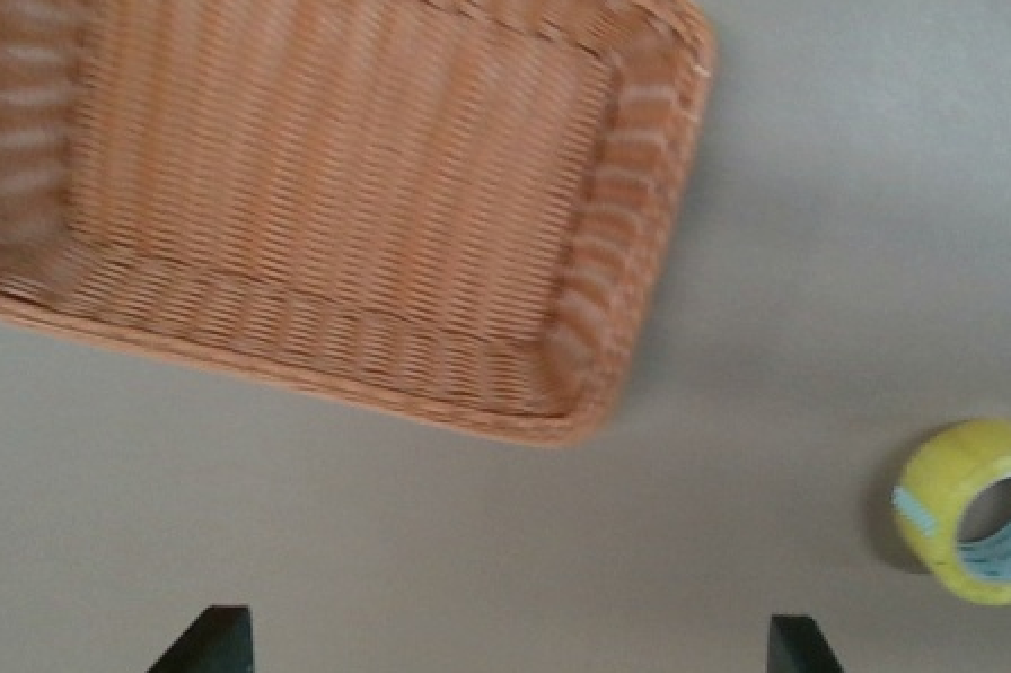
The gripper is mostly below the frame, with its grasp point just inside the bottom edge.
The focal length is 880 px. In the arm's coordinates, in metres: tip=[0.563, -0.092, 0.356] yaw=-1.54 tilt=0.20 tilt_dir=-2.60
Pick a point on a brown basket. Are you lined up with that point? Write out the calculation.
Brown basket: at (312, 129)
Going straight down, the gripper lands at: (488, 280)
Error right in the image ≈ -0.091 m
Error up in the image ≈ 0.087 m
Image right, in the arm's axes = (cos(yaw), sin(yaw)) = (cos(-1.54), sin(-1.54)) = (0.031, -1.000)
Image up, in the arm's axes = (-sin(yaw), cos(yaw)) = (1.000, 0.031)
Move = error right × image right + error up × image up = -0.091 × (0.031, -1.000) + 0.087 × (1.000, 0.031) = (0.084, 0.094) m
New position = tip + move = (0.563, -0.092) + (0.084, 0.094) = (0.647, 0.002) m
Length of the move = √(0.084² + 0.094²) = 0.126 m
Lined up (within 0.02 m)? 0.126 ≥ 0.02, so no
